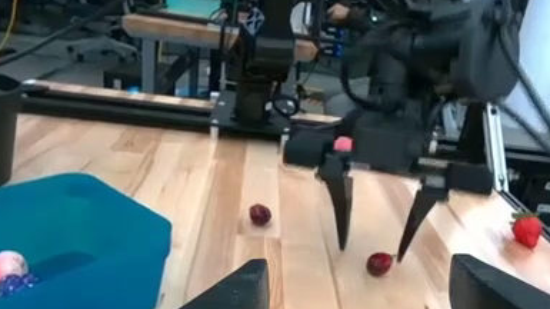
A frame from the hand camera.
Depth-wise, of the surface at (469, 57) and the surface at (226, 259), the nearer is the surface at (469, 57).
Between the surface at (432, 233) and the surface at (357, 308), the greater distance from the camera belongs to the surface at (432, 233).
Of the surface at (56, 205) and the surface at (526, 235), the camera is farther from the surface at (526, 235).
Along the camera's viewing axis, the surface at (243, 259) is 42 centimetres out.
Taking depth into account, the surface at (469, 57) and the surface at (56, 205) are 34 centimetres apart.
